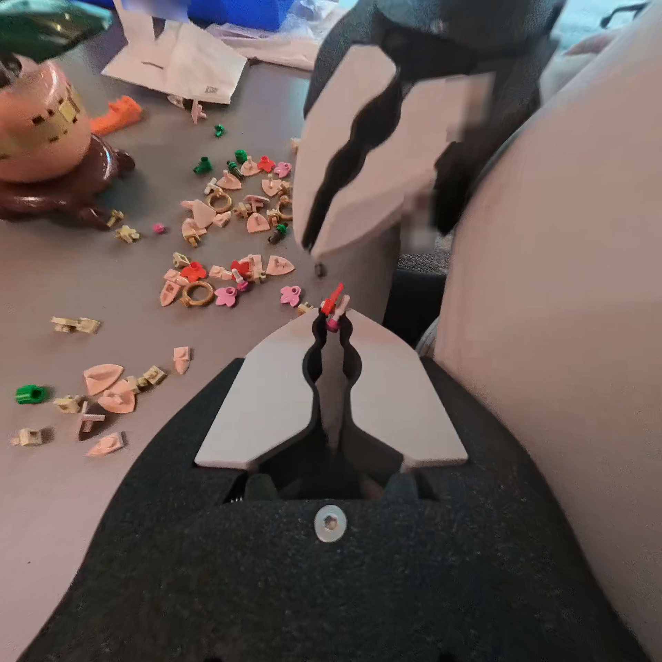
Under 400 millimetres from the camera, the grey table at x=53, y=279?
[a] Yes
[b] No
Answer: [a]
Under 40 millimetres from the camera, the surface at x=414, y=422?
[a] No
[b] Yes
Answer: [a]
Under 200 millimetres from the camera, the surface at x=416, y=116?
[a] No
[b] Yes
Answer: [b]
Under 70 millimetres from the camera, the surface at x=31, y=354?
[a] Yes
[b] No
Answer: [b]
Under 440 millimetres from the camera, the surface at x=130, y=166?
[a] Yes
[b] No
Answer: [a]
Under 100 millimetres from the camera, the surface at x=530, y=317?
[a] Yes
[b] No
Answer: [a]
